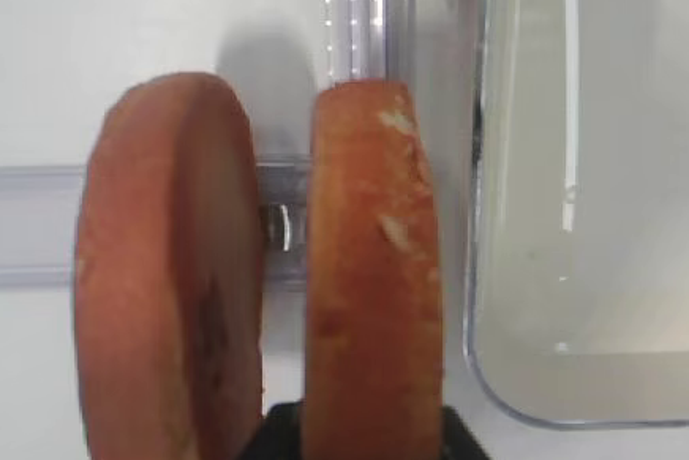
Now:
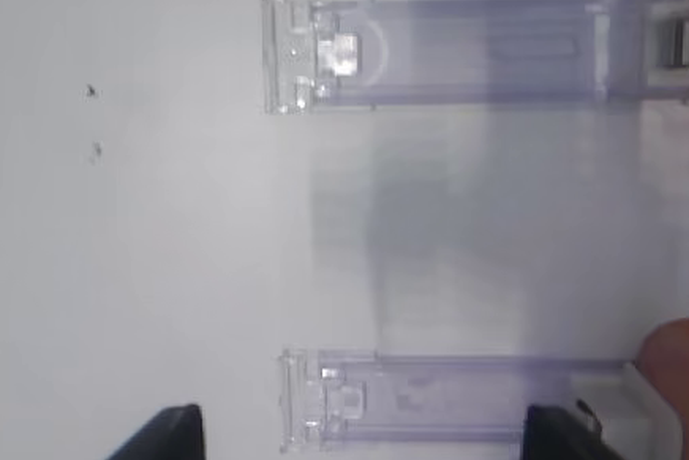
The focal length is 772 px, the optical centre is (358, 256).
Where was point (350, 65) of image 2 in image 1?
out of view
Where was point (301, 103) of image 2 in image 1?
out of view
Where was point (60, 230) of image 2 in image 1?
out of view
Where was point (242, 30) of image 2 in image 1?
out of view
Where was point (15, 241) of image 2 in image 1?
out of view
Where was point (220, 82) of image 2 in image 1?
out of view
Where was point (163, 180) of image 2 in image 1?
out of view
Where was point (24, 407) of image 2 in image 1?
out of view
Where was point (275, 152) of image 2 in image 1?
out of view
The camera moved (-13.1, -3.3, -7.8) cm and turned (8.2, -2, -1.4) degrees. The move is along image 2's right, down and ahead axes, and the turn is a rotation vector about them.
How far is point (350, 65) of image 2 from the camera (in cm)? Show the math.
Same point in image 1: out of view, so can't triangulate
Depth by eye ≈ 26.6 cm
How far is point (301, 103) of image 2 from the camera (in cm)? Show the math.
Same point in image 1: out of view, so can't triangulate
Depth by eye ≈ 27.0 cm
